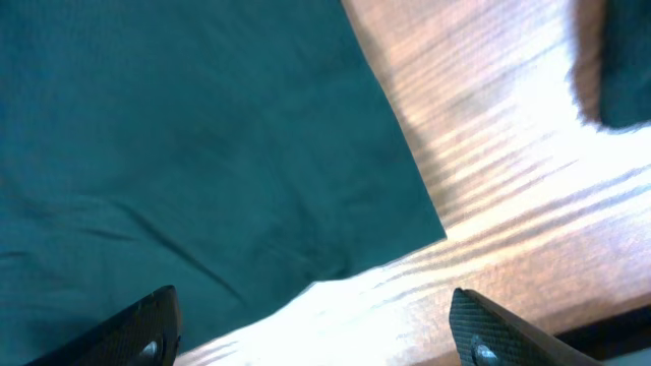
<question>Check the distance from my fingertips to the garment at column 209, row 173. Use millimeters. Just the number.</question>
<answer>137</answer>
